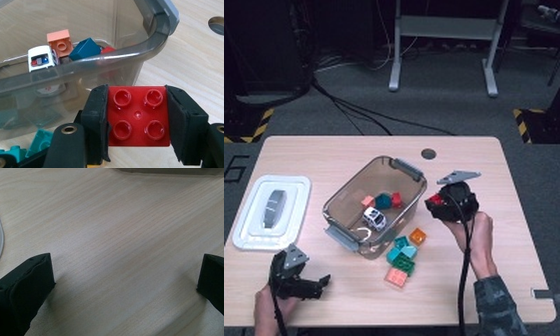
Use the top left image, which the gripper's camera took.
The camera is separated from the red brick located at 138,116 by 9.4 cm.
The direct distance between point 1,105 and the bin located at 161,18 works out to 14.1 cm.
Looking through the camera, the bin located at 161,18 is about 14.2 cm away.
